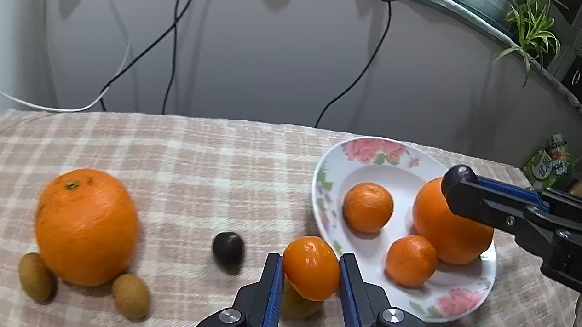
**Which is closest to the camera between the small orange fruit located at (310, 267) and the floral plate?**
The small orange fruit.

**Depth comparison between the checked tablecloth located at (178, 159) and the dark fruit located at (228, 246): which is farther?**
The checked tablecloth.

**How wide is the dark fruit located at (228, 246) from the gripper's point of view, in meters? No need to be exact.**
0.02 m.

